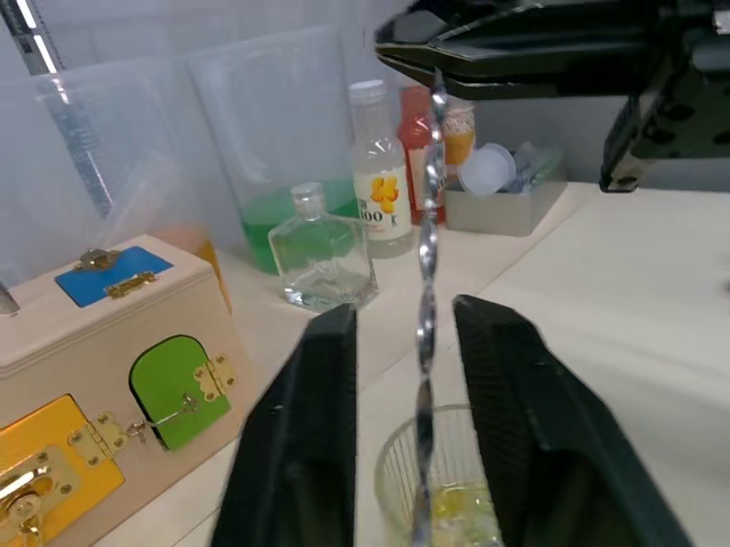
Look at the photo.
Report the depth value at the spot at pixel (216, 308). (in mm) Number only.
300
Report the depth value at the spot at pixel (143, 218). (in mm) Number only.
387
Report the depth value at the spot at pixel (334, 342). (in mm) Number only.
80
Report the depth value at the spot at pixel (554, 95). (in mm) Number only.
129
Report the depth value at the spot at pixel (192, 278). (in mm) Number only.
286
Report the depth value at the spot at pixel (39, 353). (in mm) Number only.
235
